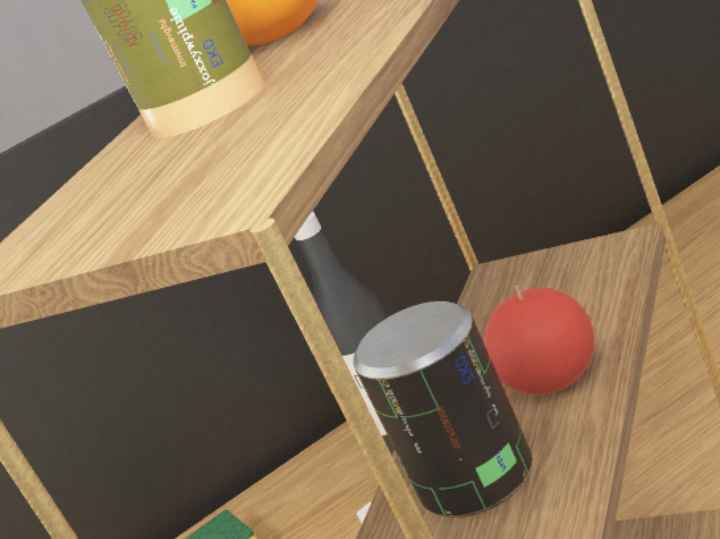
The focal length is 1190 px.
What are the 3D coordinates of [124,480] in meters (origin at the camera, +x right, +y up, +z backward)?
(-0.272, -0.244, -1.385)

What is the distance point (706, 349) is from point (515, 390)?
0.262m

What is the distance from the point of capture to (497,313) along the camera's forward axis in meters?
0.767

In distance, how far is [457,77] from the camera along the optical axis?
1.478 meters

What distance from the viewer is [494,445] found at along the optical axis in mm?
682

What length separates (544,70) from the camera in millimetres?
1533

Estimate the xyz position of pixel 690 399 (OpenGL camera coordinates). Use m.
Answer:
(0.341, -0.134, -1.225)

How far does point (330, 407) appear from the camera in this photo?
1.488 m

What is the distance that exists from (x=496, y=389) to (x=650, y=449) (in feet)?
1.801

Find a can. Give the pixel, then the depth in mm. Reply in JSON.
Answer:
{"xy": [444, 408], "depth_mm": 664}

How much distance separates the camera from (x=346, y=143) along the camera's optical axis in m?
0.463

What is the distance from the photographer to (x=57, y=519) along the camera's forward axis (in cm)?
50.3

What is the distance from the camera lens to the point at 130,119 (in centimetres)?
130.7

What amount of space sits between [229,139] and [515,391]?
357 mm

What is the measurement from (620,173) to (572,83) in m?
0.150
